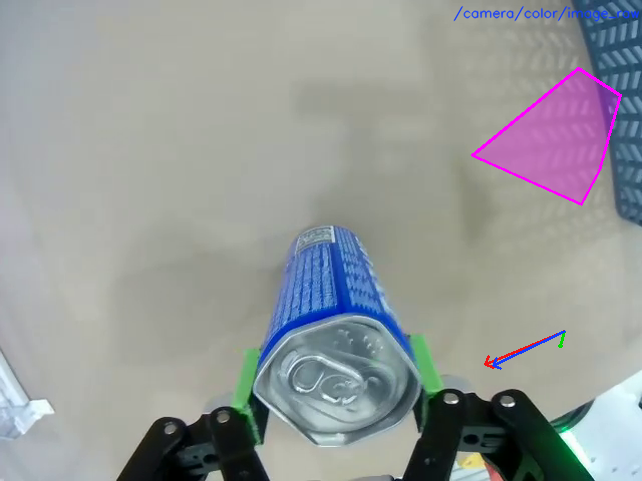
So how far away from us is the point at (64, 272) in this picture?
About 0.23 m.
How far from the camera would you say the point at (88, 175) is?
Its depth is about 0.21 m.
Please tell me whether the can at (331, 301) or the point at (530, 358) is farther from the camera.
The point at (530, 358) sits farther back.
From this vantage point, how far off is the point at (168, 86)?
0.20 m.
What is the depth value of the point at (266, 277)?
Its depth is about 0.23 m.
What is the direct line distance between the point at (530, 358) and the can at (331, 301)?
Roughly 0.23 m.
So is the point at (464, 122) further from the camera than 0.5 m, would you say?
no
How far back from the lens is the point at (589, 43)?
0.18 m or so.
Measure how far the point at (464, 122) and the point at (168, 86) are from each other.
0.19 m or so.
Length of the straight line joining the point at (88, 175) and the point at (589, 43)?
Around 0.37 m, point to point.
